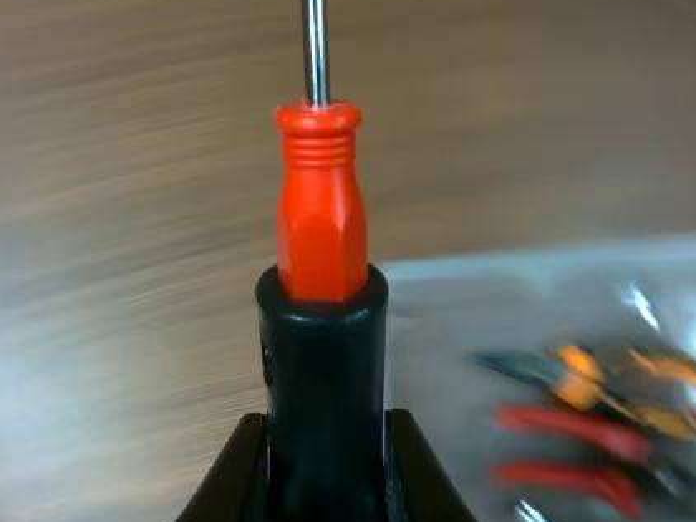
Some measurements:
Q1. Point (584, 113) is how far from the camera?
A1. The distance between the lens and point (584, 113) is 0.412 meters.

Q2. Looking at this photo, what's the depth of point (254, 214)?
A2. Point (254, 214) sits 0.360 meters from the camera.

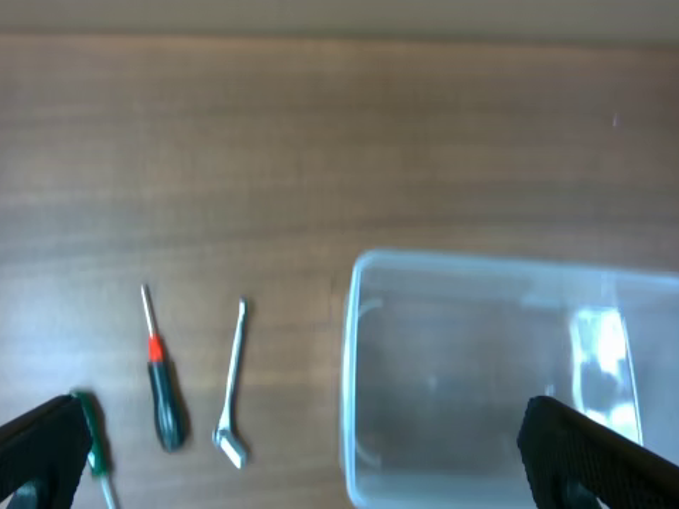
Q3. Point (67, 212) is how far from the camera?
A3. The distance between the lens and point (67, 212) is 0.427 meters.

Q4. Looking at this photo, what's the depth of point (327, 407)?
A4. Point (327, 407) sits 0.414 meters from the camera.

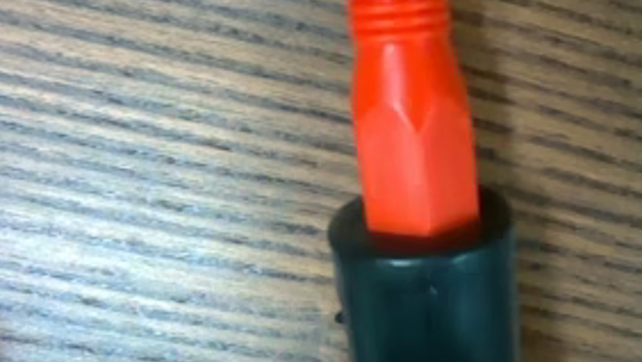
Q5. Point (228, 62) is how far from the camera?
A5. The distance between the lens and point (228, 62) is 0.079 meters.

Q6. Looking at this photo, what's the depth of point (404, 140)?
A6. Point (404, 140) sits 0.067 meters from the camera.

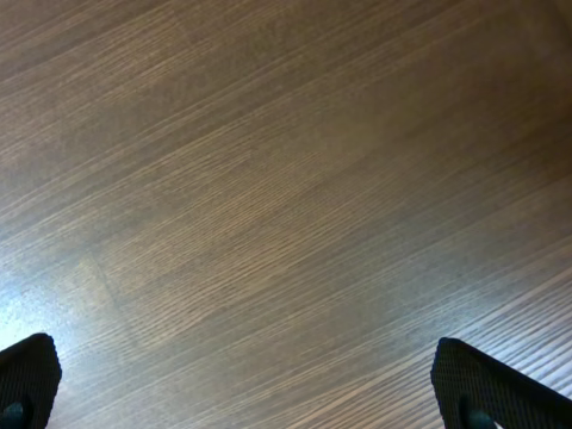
Q7. Point (534, 335) is how far from the camera?
A7. The distance between the lens and point (534, 335) is 0.360 meters.

Q8. Looking at this photo, what's the depth of point (370, 344)?
A8. Point (370, 344) sits 0.346 meters from the camera.

